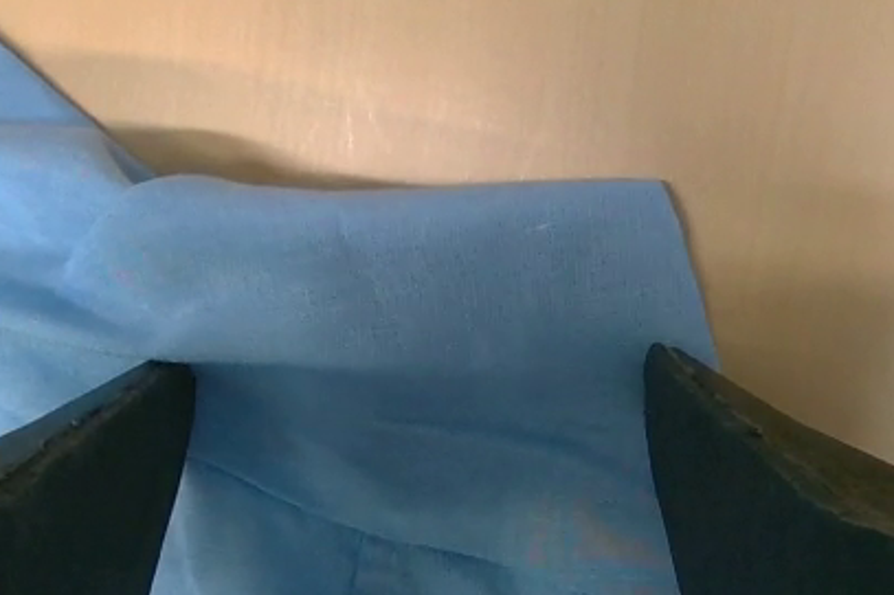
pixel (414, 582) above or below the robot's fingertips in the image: Below.
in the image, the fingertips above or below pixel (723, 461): Above.
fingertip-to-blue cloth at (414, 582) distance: 4.0 centimetres.
